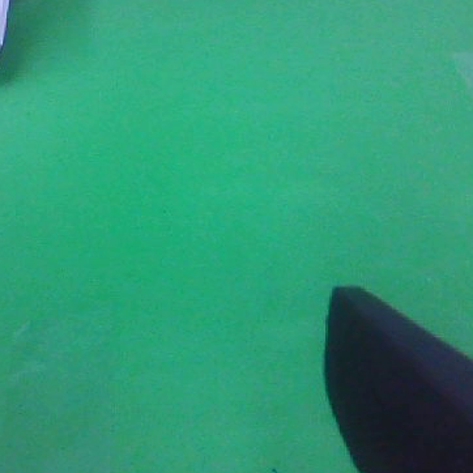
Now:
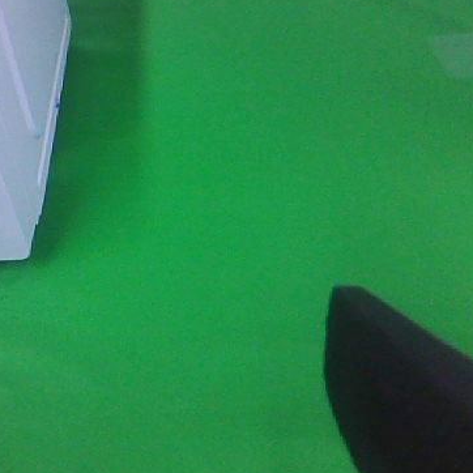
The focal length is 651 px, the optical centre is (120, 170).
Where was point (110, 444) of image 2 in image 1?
[69, 197]
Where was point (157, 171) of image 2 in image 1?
[104, 10]
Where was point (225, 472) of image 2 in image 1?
[163, 205]
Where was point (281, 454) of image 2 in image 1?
[208, 190]
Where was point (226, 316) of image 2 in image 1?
[164, 107]
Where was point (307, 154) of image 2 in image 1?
out of view
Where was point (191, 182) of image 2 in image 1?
[134, 16]
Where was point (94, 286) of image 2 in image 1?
[52, 96]
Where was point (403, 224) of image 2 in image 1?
[313, 31]
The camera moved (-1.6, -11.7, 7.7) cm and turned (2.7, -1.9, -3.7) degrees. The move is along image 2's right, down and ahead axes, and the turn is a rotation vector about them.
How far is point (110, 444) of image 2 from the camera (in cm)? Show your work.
Same point in image 1: (69, 197)
Lens distortion: small
Corrected for the turn = (69, 197) rotated by (-2.7, 1.9, 3.7) degrees = (88, 225)
Disparity in y = 225 − 444 = -219 px
Pixels from centre = 225 − 170 = 55 px
Depth = (focal length × move down − pixels from centre × move ahead) / disparity = (651 × (-11.7) − 55 × 7.7) / (-219) = (-7616.7 − 423.5) / (-219) = -8040.2 / (-219) = 36.7 cm
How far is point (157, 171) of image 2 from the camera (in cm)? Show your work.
Same point in image 1: (104, 10)
Lens distortion: small
Corrected for the turn = (104, 10) rotated by (-2.7, 1.9, 3.7) degrees = (135, 42)
Disparity in y = 42 − 171 = -129 px
Pixels from centre = 42 − 170 = -128 px
Depth = (focal length × move down − pixels from centre × move ahead) / disparity = (651 × (-11.7) − (-128) × 7.7) / (-129) = (-7616.7 − (-985.6)) / (-129) = -6631.1 / (-129) = 51.4 cm
